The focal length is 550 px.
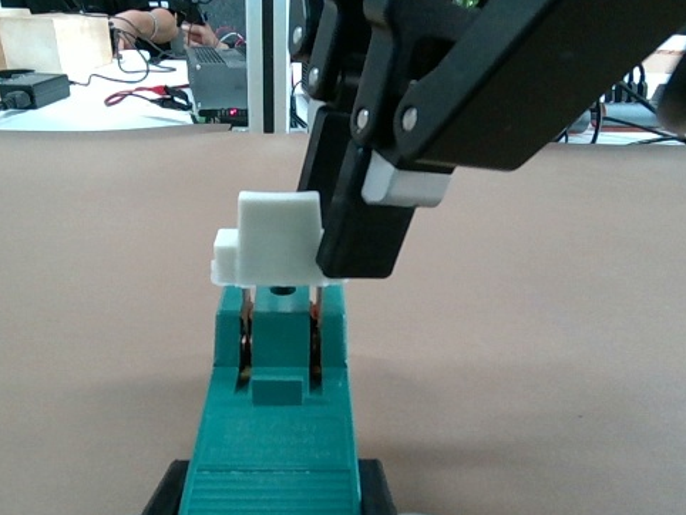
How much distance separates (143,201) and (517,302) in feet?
0.842

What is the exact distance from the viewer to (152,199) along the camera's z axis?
38.5 cm

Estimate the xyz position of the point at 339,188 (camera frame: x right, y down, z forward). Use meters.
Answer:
(-0.001, -0.017, 0.139)

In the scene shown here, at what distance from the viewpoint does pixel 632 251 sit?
346 mm

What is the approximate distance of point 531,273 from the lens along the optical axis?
312mm

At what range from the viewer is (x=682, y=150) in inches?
23.21

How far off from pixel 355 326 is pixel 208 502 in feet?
0.456

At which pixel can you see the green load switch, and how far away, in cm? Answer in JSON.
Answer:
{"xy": [269, 484], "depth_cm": 12.5}

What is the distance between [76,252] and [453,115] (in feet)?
0.870

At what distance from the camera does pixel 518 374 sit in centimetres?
22.6

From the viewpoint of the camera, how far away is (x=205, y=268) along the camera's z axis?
29.6 cm

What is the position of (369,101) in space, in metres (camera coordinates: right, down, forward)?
(0.006, -0.035, 0.128)

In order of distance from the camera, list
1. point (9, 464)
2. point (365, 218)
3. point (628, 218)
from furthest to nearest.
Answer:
point (628, 218) → point (9, 464) → point (365, 218)

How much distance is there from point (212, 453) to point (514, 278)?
216 millimetres

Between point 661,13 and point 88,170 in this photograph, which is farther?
point 88,170

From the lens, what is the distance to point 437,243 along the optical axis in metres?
0.342

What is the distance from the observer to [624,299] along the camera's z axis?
0.289 m

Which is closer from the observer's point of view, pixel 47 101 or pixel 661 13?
pixel 661 13
